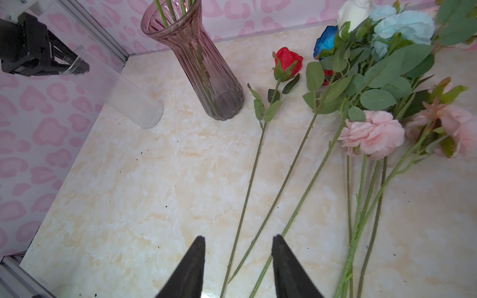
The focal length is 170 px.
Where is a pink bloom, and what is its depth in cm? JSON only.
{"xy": [378, 134], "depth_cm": 23.2}
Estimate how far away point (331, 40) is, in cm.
32.0
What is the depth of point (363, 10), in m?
0.258
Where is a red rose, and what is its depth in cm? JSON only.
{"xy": [289, 57], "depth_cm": 34.8}
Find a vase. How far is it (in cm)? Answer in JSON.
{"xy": [216, 85], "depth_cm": 31.3}
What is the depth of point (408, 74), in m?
0.271
